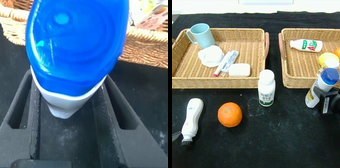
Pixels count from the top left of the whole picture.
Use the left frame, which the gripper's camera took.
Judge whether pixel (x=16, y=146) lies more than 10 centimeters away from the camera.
No.

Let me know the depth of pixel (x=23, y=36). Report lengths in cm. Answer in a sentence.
The distance from the camera to pixel (x=23, y=36) is 20.3 centimeters.

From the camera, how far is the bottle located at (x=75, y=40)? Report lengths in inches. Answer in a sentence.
From the viewpoint of this photo, the bottle located at (x=75, y=40) is 2.2 inches away.

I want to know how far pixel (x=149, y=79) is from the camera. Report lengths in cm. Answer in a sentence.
The estimated depth of pixel (x=149, y=79) from the camera is 23.0 centimeters.

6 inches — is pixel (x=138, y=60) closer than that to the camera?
No.

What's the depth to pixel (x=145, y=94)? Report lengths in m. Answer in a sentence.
Along the camera's viewing axis, pixel (x=145, y=94) is 0.225 meters out.

